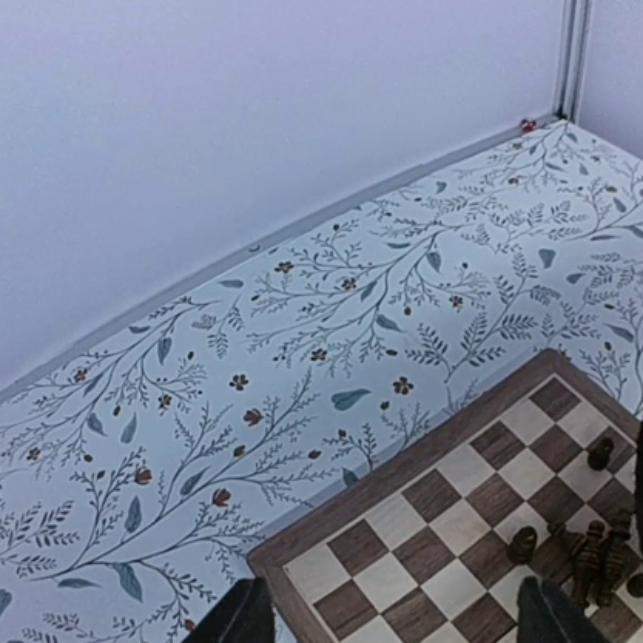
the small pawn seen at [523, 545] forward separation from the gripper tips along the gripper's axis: 157 mm
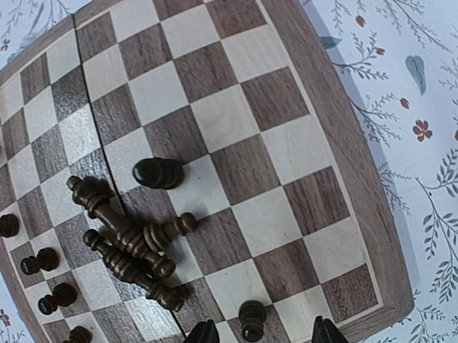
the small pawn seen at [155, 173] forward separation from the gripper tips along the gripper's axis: 40 mm
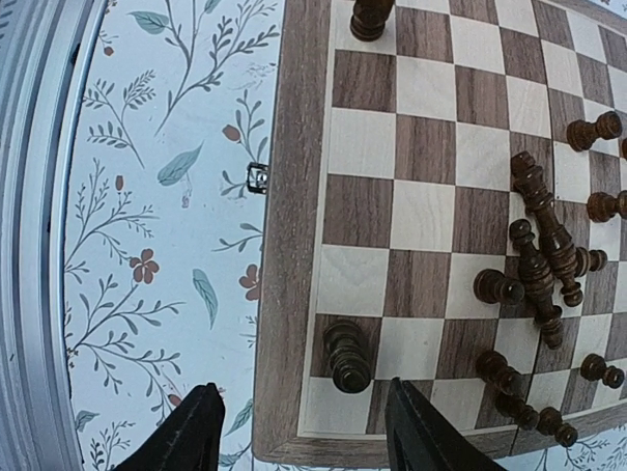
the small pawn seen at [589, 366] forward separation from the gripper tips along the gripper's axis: 28 mm
